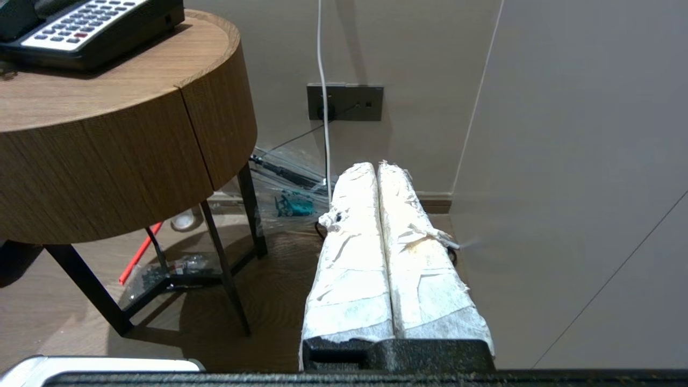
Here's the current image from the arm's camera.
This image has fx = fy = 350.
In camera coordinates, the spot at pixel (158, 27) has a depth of 48 cm.
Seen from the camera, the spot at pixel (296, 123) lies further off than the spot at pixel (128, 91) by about 48 cm.
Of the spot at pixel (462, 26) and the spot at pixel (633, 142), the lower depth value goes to the spot at pixel (633, 142).
